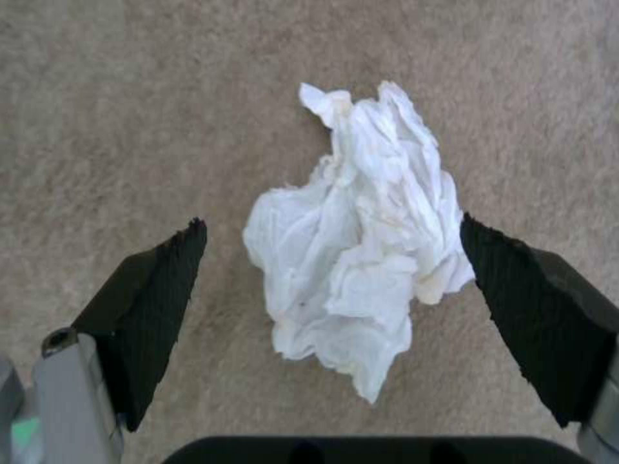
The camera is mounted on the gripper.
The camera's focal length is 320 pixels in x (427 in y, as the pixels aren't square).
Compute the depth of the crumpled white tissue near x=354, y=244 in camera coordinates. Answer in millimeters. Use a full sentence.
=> Looking through the camera, the crumpled white tissue near x=354, y=244 is about 136 mm away.
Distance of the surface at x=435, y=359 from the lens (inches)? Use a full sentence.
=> In this image, the depth of the surface at x=435, y=359 is roughly 6.1 in.
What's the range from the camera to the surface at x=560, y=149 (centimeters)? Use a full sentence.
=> The surface at x=560, y=149 lies at roughly 15.5 cm from the camera.
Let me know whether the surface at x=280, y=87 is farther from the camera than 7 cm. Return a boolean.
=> True
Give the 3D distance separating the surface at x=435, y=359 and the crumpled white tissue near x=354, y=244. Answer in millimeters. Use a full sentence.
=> Measured in 3D, the distance from the surface at x=435, y=359 to the crumpled white tissue near x=354, y=244 is 62 mm.
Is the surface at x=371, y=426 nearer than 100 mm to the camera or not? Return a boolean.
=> False
